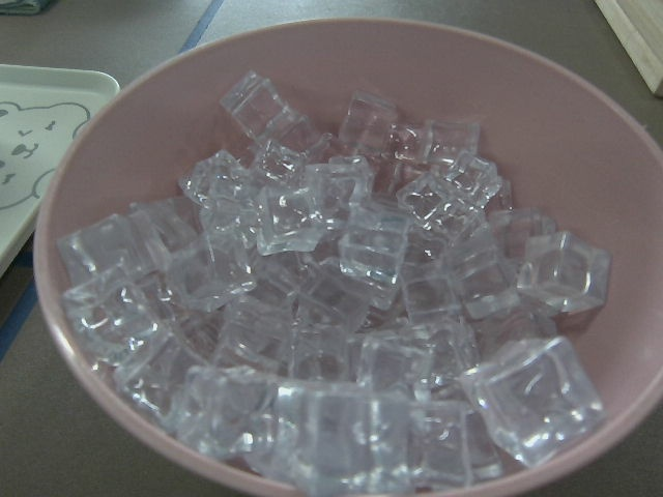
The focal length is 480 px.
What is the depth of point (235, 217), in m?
0.185
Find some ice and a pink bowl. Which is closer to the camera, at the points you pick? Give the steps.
Ice: at (537, 401), depth: about 11.9 cm
Pink bowl: at (576, 157), depth: about 19.4 cm
Compare the depths: 11.9 < 19.4
Answer: ice
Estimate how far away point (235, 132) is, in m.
0.225
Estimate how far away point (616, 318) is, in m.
0.164
